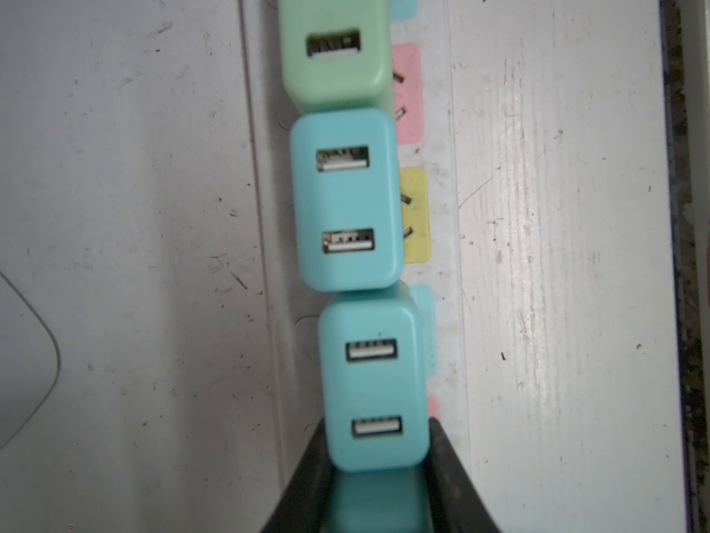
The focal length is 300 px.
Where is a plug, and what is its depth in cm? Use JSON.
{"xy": [345, 176], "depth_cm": 7.0}
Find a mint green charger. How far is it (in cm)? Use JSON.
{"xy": [333, 34], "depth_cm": 6.9}
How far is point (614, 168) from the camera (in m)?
0.137
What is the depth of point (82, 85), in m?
0.152
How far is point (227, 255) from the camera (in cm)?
15.2
